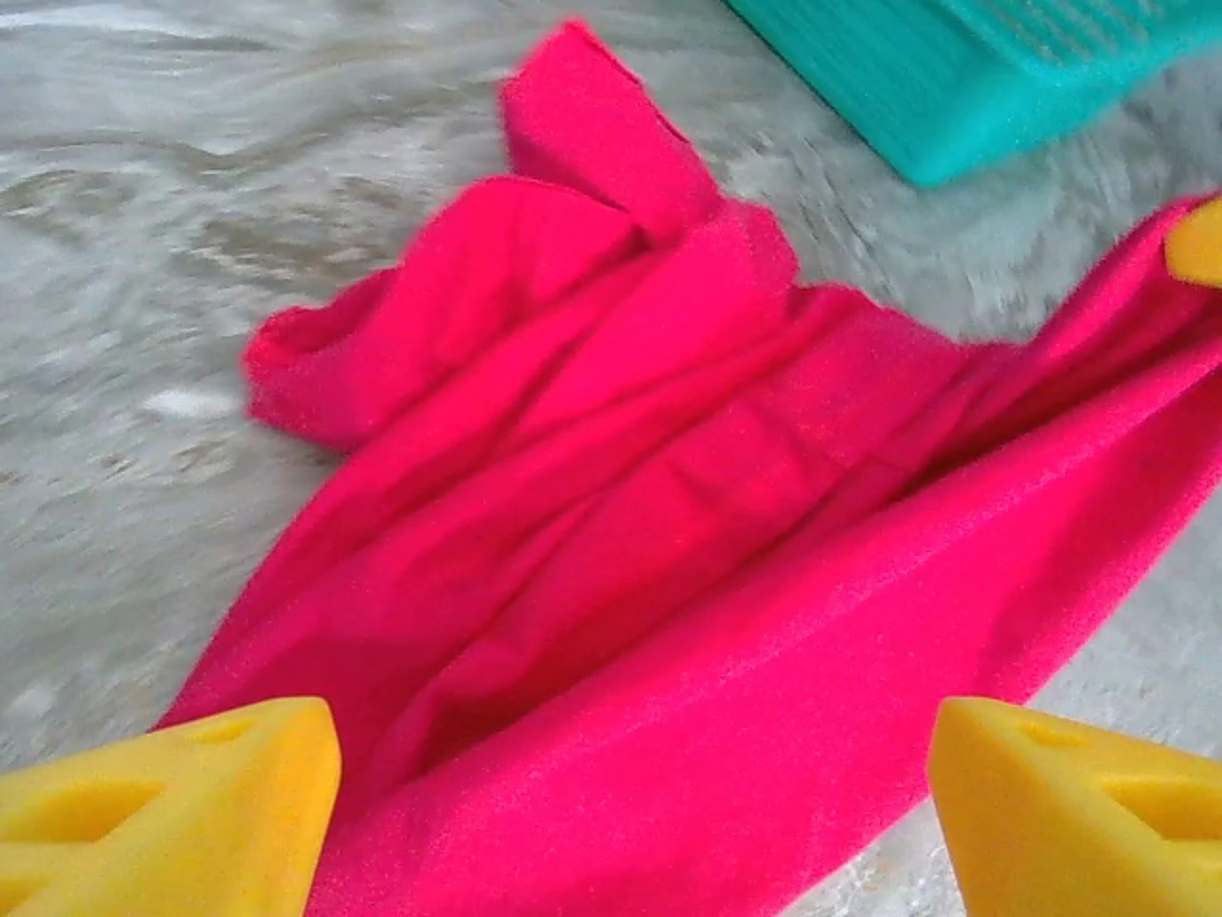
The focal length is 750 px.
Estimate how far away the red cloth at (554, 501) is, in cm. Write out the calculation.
Actual span ≈ 29.4 cm
Opposite edges: (257, 415), (1071, 651)
Span in the image = √((1071 - 257)² + (651 - 415)²) = 848 px
Distance from the camera = focal length · actual span / span in the image = 750 · 29.4 / 848 = 26.0 cm
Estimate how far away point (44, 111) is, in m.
0.340
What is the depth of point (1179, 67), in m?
0.581
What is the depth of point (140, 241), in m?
0.317
